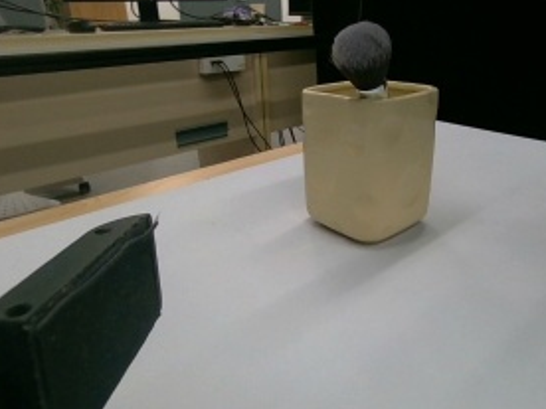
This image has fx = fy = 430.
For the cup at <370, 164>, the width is 9.6 cm.
